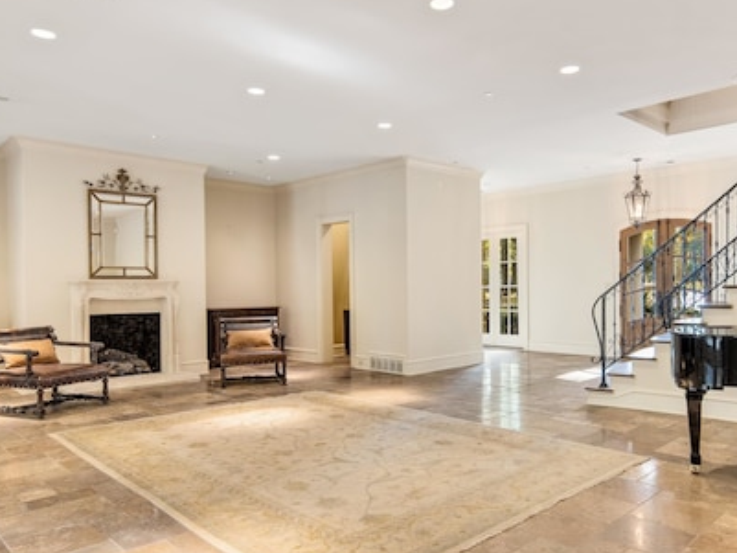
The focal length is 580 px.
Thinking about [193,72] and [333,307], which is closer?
[193,72]

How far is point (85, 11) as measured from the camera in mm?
3988

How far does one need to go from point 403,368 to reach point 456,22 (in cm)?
508

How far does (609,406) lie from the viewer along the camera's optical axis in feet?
18.0

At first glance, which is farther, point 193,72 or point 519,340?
point 519,340

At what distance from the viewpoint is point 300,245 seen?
10.0 metres

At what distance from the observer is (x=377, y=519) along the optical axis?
303cm

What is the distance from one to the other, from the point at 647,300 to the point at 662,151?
241cm

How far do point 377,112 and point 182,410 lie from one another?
362cm

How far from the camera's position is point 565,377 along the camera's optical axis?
735 cm

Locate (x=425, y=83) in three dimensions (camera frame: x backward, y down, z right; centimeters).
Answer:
(-517, -170, 52)

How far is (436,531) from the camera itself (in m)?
2.83

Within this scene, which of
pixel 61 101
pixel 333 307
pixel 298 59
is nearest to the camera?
pixel 298 59

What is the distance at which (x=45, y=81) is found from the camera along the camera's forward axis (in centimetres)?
533

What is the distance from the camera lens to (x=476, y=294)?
9.07 metres

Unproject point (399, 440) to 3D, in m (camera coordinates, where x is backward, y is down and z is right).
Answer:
(-4.57, 1.30, 0.26)

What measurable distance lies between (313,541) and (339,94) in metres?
4.02

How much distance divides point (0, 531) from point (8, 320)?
18.3 feet

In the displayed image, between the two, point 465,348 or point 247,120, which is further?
point 465,348

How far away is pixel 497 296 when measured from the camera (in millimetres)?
11223

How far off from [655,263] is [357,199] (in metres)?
4.72

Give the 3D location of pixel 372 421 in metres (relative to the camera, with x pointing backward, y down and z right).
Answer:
(-5.23, 1.31, 0.05)

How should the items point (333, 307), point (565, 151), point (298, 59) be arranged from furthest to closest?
point (333, 307) > point (565, 151) > point (298, 59)
